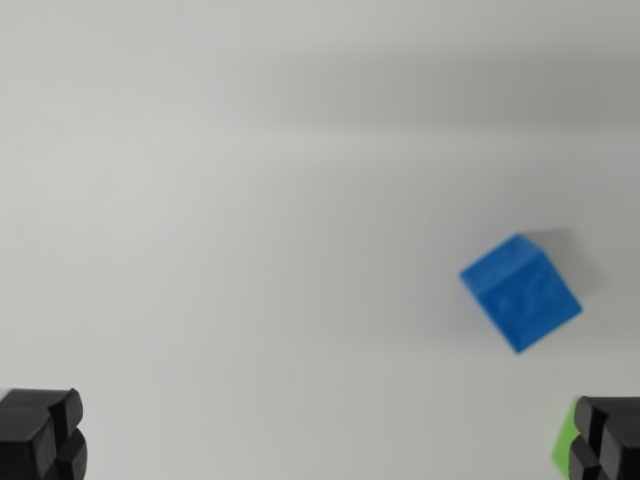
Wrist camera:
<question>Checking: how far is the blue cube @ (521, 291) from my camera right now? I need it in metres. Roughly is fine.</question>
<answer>I'd estimate 0.42 m.</answer>
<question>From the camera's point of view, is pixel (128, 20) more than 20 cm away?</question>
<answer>yes</answer>
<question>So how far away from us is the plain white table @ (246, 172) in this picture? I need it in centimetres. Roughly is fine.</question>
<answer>Estimated at 45 cm.</answer>
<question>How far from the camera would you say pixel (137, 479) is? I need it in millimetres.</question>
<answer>Depth: 501 mm.</answer>
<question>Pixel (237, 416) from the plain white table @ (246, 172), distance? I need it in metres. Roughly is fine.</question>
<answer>Just about 0.19 m.</answer>
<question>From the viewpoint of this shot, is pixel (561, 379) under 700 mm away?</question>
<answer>yes</answer>
